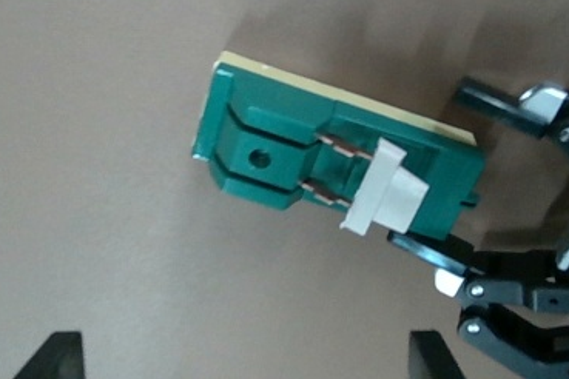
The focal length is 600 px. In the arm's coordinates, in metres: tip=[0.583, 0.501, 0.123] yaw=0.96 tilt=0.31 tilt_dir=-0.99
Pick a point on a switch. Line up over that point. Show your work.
Switch: at (318, 157)
Where the gripper would land: (278, 206)
Gap right in the picture: about 0.015 m
Gap up in the picture: about 0.015 m
Picture right, in the arm's axes = (cos(yaw), sin(yaw)) = (cos(0.96), sin(0.96)) = (0.574, 0.819)
Picture up, in the arm's axes = (-sin(yaw), cos(yaw)) = (-0.819, 0.574)
Move = gap right * picture right + gap up * picture up = 0.015 * (0.574, 0.819) + 0.015 * (-0.819, 0.574) = (-0.004, 0.021) m
Goal = tip + move = (0.583, 0.501) + (-0.004, 0.021) = (0.579, 0.522) m
Distance to move = sqrt((-0.004)^2 + 0.021^2) = 0.021 m
Lined up to begin with (within 0.02 m)? 0.021 >= 0.02, so no
